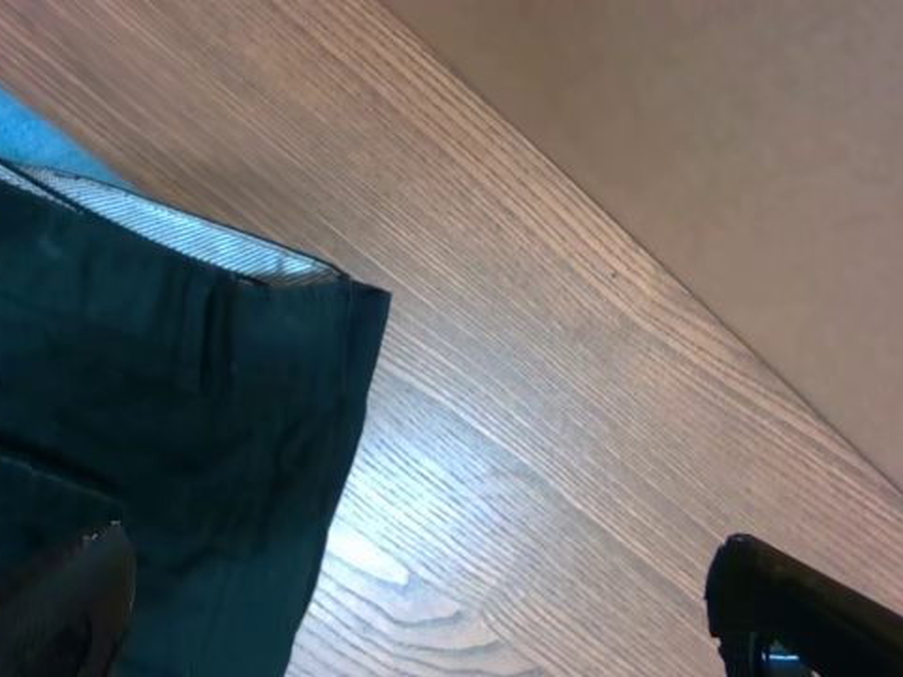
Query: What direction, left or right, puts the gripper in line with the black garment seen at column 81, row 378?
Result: left
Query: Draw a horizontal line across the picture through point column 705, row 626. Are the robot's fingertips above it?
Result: yes
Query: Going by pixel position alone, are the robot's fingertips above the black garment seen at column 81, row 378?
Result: no
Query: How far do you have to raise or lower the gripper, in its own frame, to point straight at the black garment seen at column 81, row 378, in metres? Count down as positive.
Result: 0.047
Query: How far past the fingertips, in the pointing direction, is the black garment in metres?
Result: 0.138
